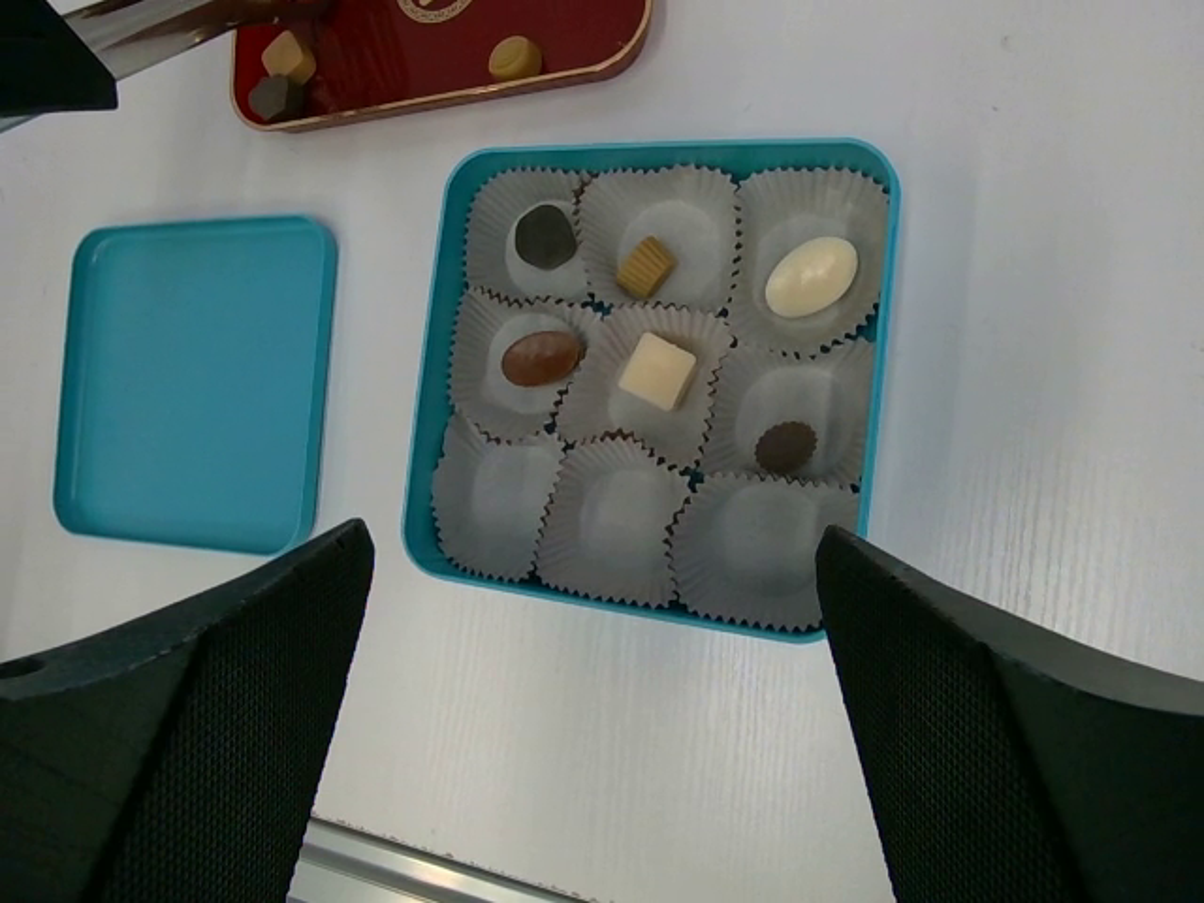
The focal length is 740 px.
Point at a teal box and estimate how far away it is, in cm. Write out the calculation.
Location: (429, 544)
Edge pixels: (626, 612), (676, 143)
Size in pixels = √((676 - 626)² + (612 - 143)²) = 472 px
Real size ≈ 19.2 cm
Depth = focal length × real size / size in pixels = 740 × 19.2 / 472 = 30.1 cm
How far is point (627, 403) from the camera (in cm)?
32.7
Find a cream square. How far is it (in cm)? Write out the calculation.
Location: (655, 367)
Edge pixels: (645, 400), (673, 344)
Size in pixels = √((673 - 645)² + (400 - 344)²) = 63 px
Real size ≈ 2.7 cm
Depth = focal length × real size / size in pixels = 740 × 2.7 / 63 = 31.7 cm
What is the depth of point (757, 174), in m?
0.300
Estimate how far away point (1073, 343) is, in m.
0.287
